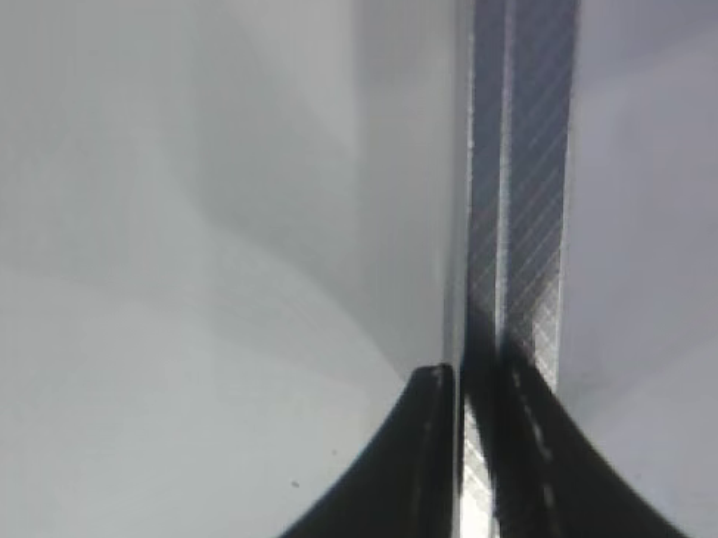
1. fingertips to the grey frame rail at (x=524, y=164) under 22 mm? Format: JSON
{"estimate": false}
